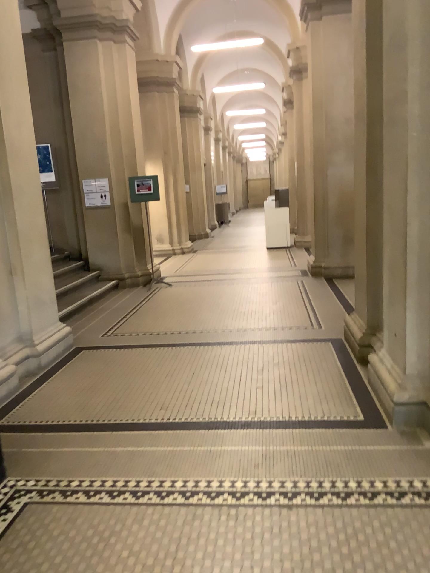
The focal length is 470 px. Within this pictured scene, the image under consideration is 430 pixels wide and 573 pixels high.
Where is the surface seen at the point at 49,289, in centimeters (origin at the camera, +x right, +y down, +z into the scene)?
(-160, 4, 457)

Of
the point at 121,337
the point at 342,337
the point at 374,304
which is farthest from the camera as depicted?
the point at 121,337

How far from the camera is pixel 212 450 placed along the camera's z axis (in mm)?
2754

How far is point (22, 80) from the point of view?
13.5ft

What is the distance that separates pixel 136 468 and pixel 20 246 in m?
2.39

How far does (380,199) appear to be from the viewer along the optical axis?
342 cm

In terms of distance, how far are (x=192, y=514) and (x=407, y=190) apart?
203 centimetres

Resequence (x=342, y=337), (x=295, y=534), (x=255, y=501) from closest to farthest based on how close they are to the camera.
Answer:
(x=295, y=534) → (x=255, y=501) → (x=342, y=337)

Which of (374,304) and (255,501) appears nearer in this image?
(255,501)

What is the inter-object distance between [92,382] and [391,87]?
9.90ft

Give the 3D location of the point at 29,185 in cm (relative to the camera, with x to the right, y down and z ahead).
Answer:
(-163, -86, 414)

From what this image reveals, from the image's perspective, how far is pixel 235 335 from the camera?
16.0ft

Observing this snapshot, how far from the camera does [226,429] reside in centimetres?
298

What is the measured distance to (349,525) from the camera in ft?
6.78

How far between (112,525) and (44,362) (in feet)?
7.78

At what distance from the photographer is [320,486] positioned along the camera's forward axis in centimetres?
235

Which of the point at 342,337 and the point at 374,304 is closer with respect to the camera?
the point at 374,304

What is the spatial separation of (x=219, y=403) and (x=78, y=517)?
1340 mm

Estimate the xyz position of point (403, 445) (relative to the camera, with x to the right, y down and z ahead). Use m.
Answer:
(1.05, 0.90, 2.66)

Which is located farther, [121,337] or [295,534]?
[121,337]

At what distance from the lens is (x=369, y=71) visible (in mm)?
3582

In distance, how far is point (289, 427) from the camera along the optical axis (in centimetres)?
295

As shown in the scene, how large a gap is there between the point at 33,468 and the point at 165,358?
1.84 metres
